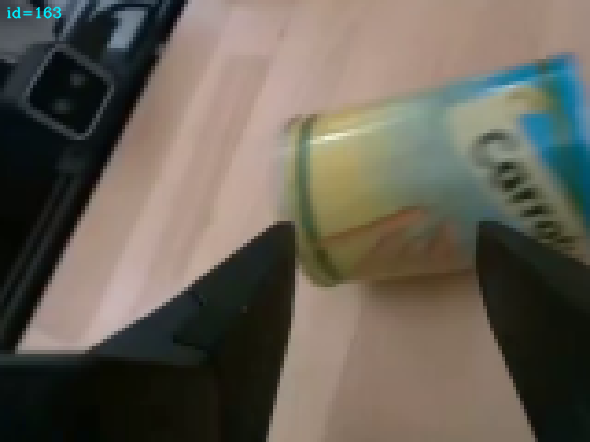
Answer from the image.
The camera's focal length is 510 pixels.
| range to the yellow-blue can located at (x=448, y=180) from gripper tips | 48 mm |
